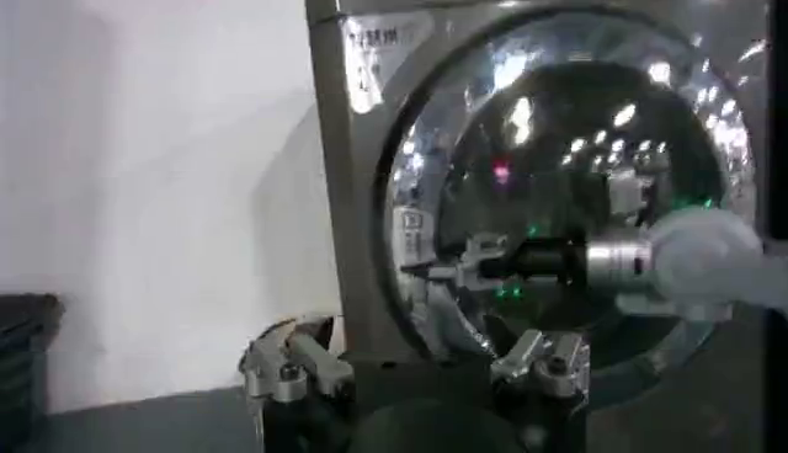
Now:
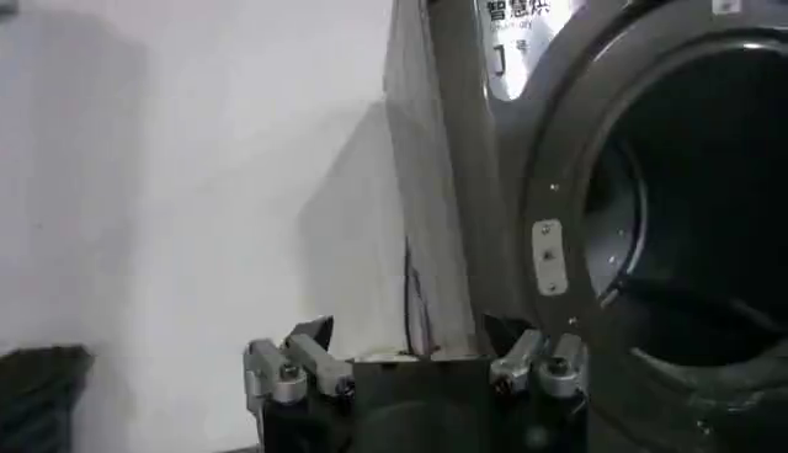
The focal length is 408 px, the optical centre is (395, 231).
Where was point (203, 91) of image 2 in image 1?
[164, 67]
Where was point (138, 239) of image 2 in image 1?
[104, 202]
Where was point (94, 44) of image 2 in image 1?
[59, 17]
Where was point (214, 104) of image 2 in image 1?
[175, 79]
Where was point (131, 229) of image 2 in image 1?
[97, 192]
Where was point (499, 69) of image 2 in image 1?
[359, 86]
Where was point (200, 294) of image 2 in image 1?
[160, 254]
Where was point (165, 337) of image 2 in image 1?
[129, 290]
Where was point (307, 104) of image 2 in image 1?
[261, 83]
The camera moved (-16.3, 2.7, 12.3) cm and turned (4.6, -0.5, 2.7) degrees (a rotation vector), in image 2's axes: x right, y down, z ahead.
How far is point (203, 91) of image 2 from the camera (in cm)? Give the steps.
In image 1: (164, 67)
Lens distortion: small
With the camera's turn undone = (164, 67) rotated by (-4.6, 0.5, -2.7) degrees = (168, 115)
Disparity in x = 168 - 203 = -35 px
Pixels from centre = 168 - 395 = -227 px
Depth = (focal length * move right - pixels from centre * move ahead) / disparity = (408 * (-16.3) - (-227) * 12.3) / (-35) = (-6650.4 - (-2792.1)) / (-35) = -3858.3 / (-35) = 110.2 cm
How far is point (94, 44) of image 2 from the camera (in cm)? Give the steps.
In image 1: (59, 17)
Lens distortion: small
With the camera's turn undone = (59, 17) rotated by (-4.6, 0.5, -2.7) degrees = (68, 73)
Disparity in y = 73 - 44 = 29 px
Pixels from centre = 73 - 231 = -158 px
Depth = (focal length * move down - pixels from centre * move ahead) / disparity = (408 * 2.7 - (-158) * 12.3) / 29 = (1101.6 - (-1943.4)) / 29 = 3045 / 29 = 105.0 cm
